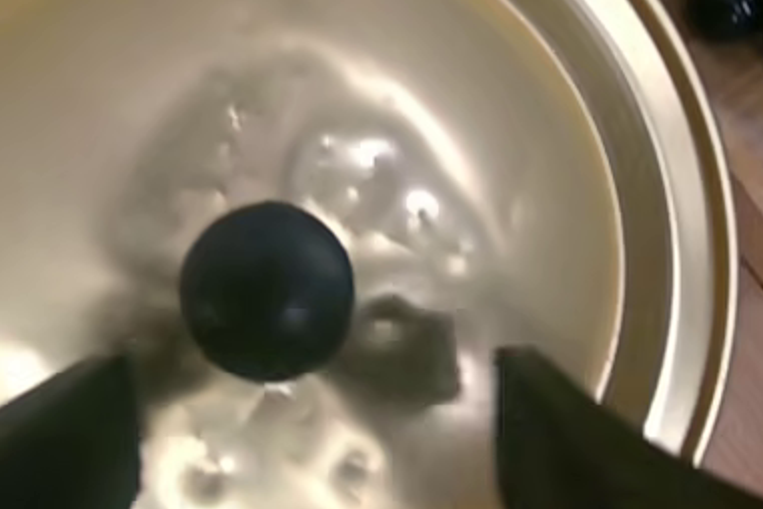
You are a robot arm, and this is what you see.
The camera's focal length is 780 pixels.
Is the black knob located at (265,277)'s width under 6 centimeters? Answer yes or no.

yes

